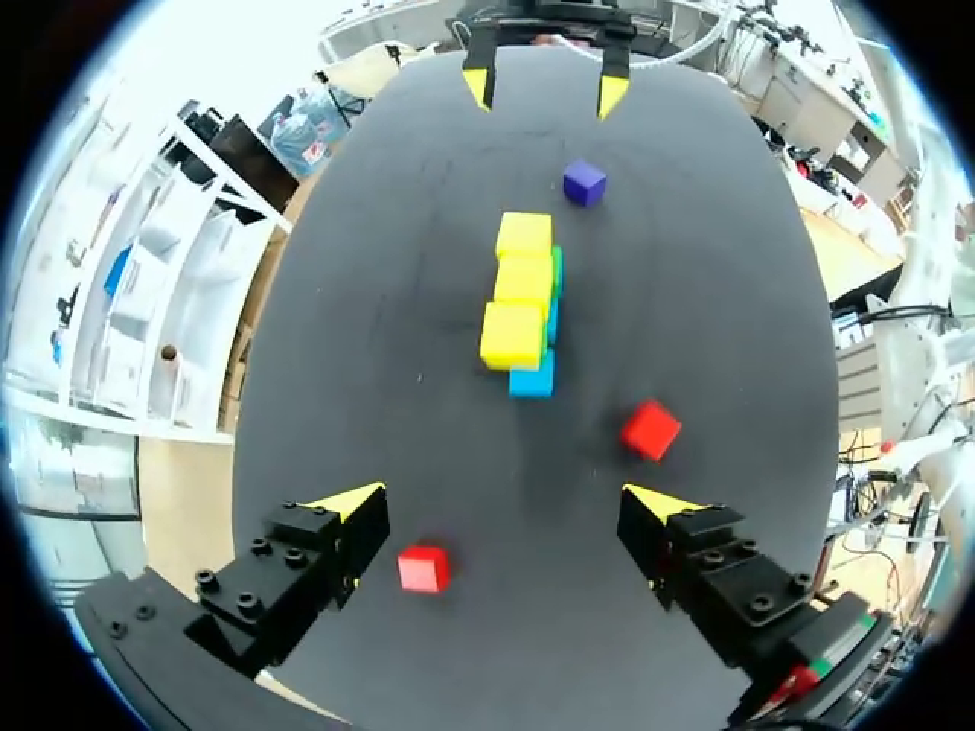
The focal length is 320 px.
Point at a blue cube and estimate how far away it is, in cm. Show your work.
Position in the image: (526, 384)
Edges: (511, 373), (553, 373)
Size in pixels = 553 - 511 = 42 px
True size ≈ 3.0 cm
Depth = focal length × true size / size in pixels = 320 × 3.0 / 42 = 22.9 cm
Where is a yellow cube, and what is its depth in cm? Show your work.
Position in the image: (512, 335)
Edges: (512, 303), (512, 367)
Size in pixels = 367 - 303 = 64 px
True size ≈ 3.5 cm
Depth = focal length × true size / size in pixels = 320 × 3.5 / 64 = 17.5 cm
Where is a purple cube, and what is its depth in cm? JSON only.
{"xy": [584, 181], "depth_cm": 25.3}
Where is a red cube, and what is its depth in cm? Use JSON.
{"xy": [651, 430], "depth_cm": 20.4}
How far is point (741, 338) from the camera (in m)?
0.233
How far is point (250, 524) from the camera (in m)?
0.259
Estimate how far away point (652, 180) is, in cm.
28.0
